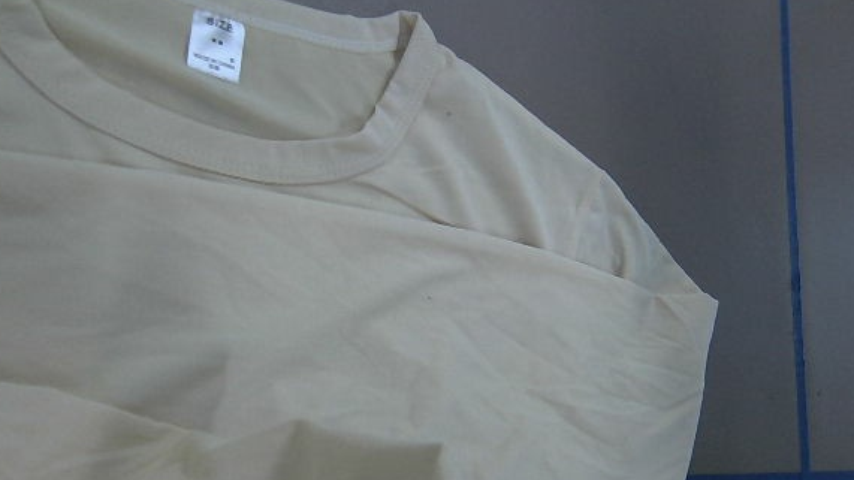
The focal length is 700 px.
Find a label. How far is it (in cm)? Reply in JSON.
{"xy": [214, 47], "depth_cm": 27.2}
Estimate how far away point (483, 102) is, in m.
0.339
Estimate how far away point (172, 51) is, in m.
0.264
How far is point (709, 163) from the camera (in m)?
0.442
